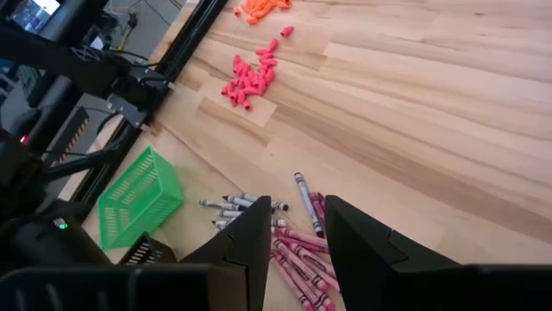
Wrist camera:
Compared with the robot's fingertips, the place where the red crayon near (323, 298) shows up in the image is lower.
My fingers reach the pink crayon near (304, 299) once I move 2.1cm right, 18.7cm down and 12.7cm forward.
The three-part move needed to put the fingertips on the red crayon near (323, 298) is 3.9cm right, 17.8cm down and 12.0cm forward.
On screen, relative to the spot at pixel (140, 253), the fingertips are higher.
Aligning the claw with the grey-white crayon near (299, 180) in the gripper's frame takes 2.2cm right and 9.6cm down.
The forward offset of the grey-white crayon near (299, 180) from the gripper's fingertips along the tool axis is 22.7cm.
